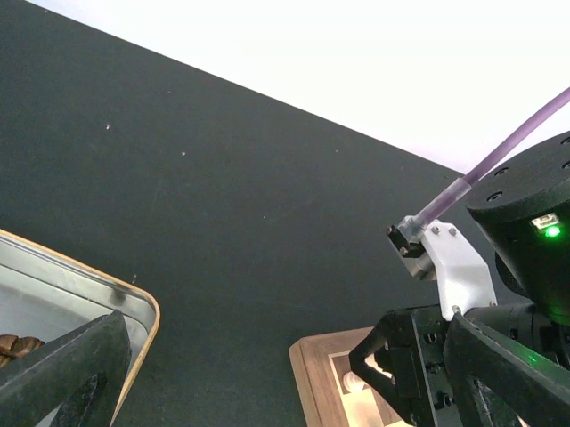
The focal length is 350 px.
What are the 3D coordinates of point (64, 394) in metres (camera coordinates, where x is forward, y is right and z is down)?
(0.069, -0.045, 0.036)

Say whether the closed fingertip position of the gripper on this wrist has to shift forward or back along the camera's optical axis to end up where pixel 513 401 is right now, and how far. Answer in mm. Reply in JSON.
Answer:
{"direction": "back", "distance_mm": 28}

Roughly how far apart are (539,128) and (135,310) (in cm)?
75.4

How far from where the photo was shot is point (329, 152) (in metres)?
0.550

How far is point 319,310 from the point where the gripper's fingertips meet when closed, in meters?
0.275

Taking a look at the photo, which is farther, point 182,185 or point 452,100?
point 452,100

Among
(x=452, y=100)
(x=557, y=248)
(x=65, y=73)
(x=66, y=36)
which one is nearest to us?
(x=557, y=248)

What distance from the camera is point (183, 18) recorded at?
498 mm

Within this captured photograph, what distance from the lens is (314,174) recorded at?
497 millimetres

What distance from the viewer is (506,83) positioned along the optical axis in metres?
0.588

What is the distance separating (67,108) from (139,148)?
88 mm

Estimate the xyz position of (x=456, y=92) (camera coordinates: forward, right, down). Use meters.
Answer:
(0.599, 0.295, -0.213)

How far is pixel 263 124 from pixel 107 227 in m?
0.280

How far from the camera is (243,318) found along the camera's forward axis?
1.049 feet

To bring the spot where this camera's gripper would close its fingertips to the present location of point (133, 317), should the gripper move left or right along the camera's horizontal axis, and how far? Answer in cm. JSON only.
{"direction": "left", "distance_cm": 12.1}

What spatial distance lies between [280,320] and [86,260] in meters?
0.180

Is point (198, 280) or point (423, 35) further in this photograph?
point (423, 35)

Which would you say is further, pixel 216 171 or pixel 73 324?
pixel 216 171

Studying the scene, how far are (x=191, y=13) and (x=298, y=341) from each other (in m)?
0.465

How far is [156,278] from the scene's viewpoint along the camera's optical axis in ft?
1.009

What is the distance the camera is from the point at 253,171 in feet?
1.468

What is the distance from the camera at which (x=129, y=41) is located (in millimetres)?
520

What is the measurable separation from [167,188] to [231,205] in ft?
0.232

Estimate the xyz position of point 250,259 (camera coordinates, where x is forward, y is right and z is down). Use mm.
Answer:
(363, -37, 45)

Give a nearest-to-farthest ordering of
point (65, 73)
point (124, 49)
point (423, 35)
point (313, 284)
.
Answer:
point (313, 284) < point (65, 73) < point (124, 49) < point (423, 35)

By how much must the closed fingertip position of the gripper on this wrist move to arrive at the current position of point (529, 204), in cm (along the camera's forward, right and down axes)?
(2.8, 8.6, -3.7)

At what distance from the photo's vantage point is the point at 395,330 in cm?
20.5
